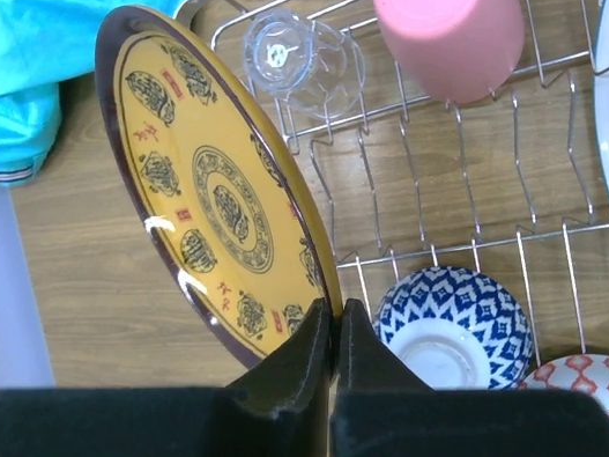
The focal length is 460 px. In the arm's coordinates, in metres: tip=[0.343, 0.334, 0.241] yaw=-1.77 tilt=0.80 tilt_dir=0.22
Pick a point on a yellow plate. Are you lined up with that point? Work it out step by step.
Yellow plate: pixel (217, 188)
Going straight down, the gripper lands at: (459, 233)
Gap right in the picture ~ -0.067 m
Gap up in the picture ~ 0.039 m
Picture right, in the arm's axes = (cos(yaw), sin(yaw)) = (cos(-1.77), sin(-1.77)) = (-0.198, -0.980)
Picture up, in the arm's axes = (-sin(yaw), cos(yaw)) = (0.980, -0.198)
Move = gap right * picture right + gap up * picture up = -0.067 * (-0.198, -0.980) + 0.039 * (0.980, -0.198) = (0.051, 0.058) m
Target = tip + move = (0.343, 0.334) + (0.051, 0.058) = (0.394, 0.392) m
Distance to move = sqrt(0.051**2 + 0.058**2) = 0.077 m
Lined up (within 0.02 m)? 0.077 >= 0.02, so no
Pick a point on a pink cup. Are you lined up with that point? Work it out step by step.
Pink cup: pixel (451, 23)
Going straight down, the gripper lands at: (459, 233)
Gap right in the picture ~ 0.019 m
Gap up in the picture ~ 0.110 m
Picture right, in the arm's axes = (cos(yaw), sin(yaw)) = (cos(-1.77), sin(-1.77)) = (-0.198, -0.980)
Picture up, in the arm's axes = (-sin(yaw), cos(yaw)) = (0.980, -0.198)
Move = gap right * picture right + gap up * picture up = 0.019 * (-0.198, -0.980) + 0.110 * (0.980, -0.198) = (0.104, -0.040) m
Target = tip + move = (0.343, 0.334) + (0.104, -0.040) = (0.447, 0.294) m
Distance to move = sqrt(0.104**2 + (-0.040)**2) = 0.111 m
Lined up (within 0.02 m)? 0.111 >= 0.02, so no
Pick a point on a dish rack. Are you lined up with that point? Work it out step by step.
Dish rack: pixel (600, 219)
Going straight down, the gripper lands at: (459, 233)
Gap right in the picture ~ 0.097 m
Gap up in the picture ~ 0.013 m
Picture right, in the arm's axes = (cos(yaw), sin(yaw)) = (cos(-1.77), sin(-1.77)) = (-0.198, -0.980)
Picture up, in the arm's axes = (-sin(yaw), cos(yaw)) = (0.980, -0.198)
Move = gap right * picture right + gap up * picture up = 0.097 * (-0.198, -0.980) + 0.013 * (0.980, -0.198) = (-0.006, -0.098) m
Target = tip + move = (0.343, 0.334) + (-0.006, -0.098) = (0.337, 0.236) m
Distance to move = sqrt((-0.006)**2 + (-0.098)**2) = 0.098 m
Lined up (within 0.02 m)? 0.098 >= 0.02, so no
